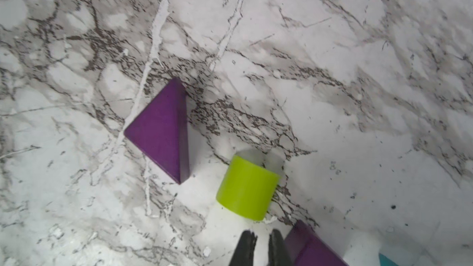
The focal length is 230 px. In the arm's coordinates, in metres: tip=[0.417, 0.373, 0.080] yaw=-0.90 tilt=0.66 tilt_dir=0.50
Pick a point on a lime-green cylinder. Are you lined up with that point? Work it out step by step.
Lime-green cylinder: at (247, 187)
Going straight down, the gripper lands at: (254, 222)
Error right in the picture: about -0.005 m
Error up in the picture: about 0.019 m
Picture right, in the arm's axes = (cos(yaw), sin(yaw)) = (cos(-0.90), sin(-0.90)) = (0.622, -0.783)
Picture up, in the arm's axes = (-sin(yaw), cos(yaw)) = (0.783, 0.622)
Move = error right * picture right + error up * picture up = -0.005 * (0.622, -0.783) + 0.019 * (0.783, 0.622) = (0.012, 0.016) m
New position = tip + move = (0.417, 0.373) + (0.012, 0.016) = (0.429, 0.389) m
Distance to move = sqrt(0.012^2 + 0.016^2) = 0.02000 m
Lined up (within 0.02 m)? 0.02000 >= 0.02, so no
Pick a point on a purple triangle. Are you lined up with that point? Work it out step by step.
Purple triangle: at (320, 264)
Going straight down, the gripper lands at: (254, 222)
Error right in the picture: about 0.037 m
Error up in the picture: about -0.019 m
Picture right, in the arm's axes = (cos(yaw), sin(yaw)) = (cos(-0.90), sin(-0.90)) = (0.622, -0.783)
Picture up, in the arm's axes = (-sin(yaw), cos(yaw)) = (0.783, 0.622)
Move = error right * picture right + error up * picture up = 0.037 * (0.622, -0.783) + (-0.019) * (0.783, 0.622) = (0.008, -0.041) m
New position = tip + move = (0.417, 0.373) + (0.008, -0.041) = (0.425, 0.332) m
Distance to move = sqrt(0.008^2 + (-0.041)^2) = 0.042 m
Lined up (within 0.02 m)? 0.042 >= 0.02, so no
